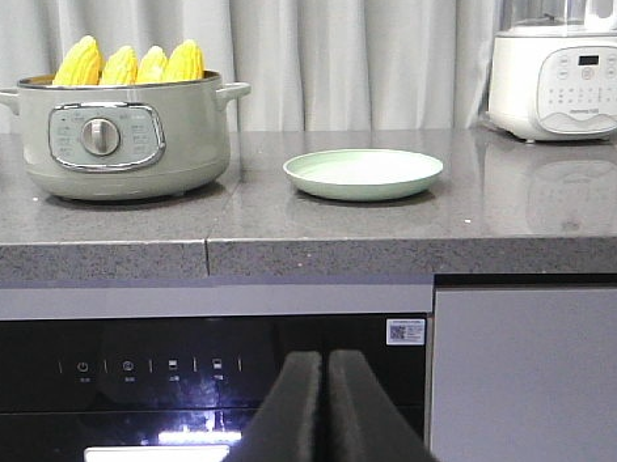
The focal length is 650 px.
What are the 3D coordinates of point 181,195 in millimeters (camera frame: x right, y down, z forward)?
(-153, -43, 792)

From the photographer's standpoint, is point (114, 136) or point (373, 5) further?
point (373, 5)

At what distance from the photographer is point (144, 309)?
675 millimetres

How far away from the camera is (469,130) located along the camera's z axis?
4.096 ft

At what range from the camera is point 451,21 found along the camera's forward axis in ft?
4.083

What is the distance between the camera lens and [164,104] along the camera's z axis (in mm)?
724

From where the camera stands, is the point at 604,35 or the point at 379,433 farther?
the point at 604,35

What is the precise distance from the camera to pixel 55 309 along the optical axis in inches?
26.65

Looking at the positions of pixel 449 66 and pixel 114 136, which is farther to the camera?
pixel 449 66

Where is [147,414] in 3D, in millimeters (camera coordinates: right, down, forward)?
(-176, 201, 717)

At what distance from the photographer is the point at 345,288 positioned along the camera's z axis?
70.4cm

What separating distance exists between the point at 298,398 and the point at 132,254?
0.569 meters

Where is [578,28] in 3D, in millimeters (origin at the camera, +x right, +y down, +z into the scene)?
(442, -333, 1067)

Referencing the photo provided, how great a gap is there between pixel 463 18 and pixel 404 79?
0.157 metres

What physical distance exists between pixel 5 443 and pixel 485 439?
54.3 centimetres

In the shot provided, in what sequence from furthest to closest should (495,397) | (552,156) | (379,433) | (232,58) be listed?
1. (232,58)
2. (552,156)
3. (495,397)
4. (379,433)

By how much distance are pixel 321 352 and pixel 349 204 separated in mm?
169

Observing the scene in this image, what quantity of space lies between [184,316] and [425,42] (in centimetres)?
80.7

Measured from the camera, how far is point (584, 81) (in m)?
1.032

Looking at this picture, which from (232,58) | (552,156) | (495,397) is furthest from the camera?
(232,58)

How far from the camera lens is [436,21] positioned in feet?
4.066

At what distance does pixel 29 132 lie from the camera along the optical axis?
752 mm

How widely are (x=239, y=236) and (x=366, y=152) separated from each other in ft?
1.003
